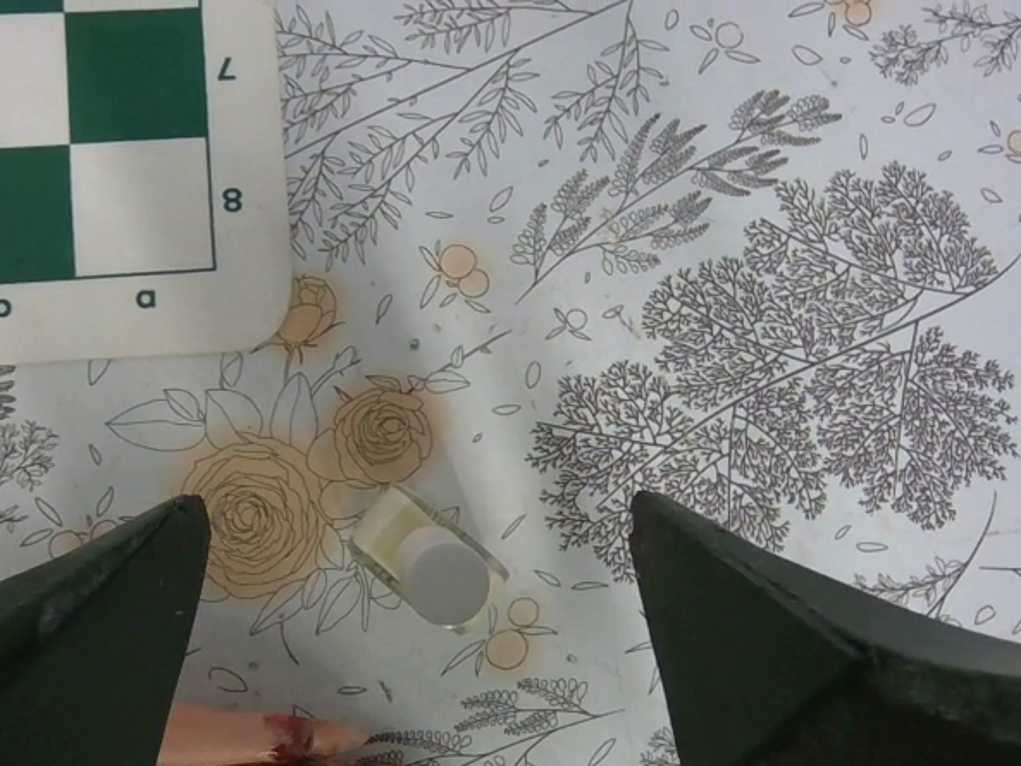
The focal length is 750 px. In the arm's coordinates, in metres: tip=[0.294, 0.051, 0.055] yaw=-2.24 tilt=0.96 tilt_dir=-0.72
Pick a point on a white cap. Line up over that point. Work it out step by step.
White cap: at (441, 567)
Where the gripper would land: (409, 508)
Gap right in the image ≈ 0.008 m
Gap up in the image ≈ -0.014 m
Image right, in the arm's axes = (cos(yaw), sin(yaw)) = (cos(-2.24), sin(-2.24)) = (-0.620, -0.784)
Image up, in the arm's axes = (-sin(yaw), cos(yaw)) = (0.784, -0.620)
Move = gap right · image right + gap up · image up = 0.008 · (-0.620, -0.784) + (-0.014) · (0.784, -0.620) = (-0.016, 0.002) m
Target = tip + move = (0.294, 0.051) + (-0.016, 0.002) = (0.278, 0.053) m
Distance to move = √((-0.016)² + 0.002²) = 0.016 m
Lined up before moving (within 0.02 m)? 0.016 < 0.02, so yes
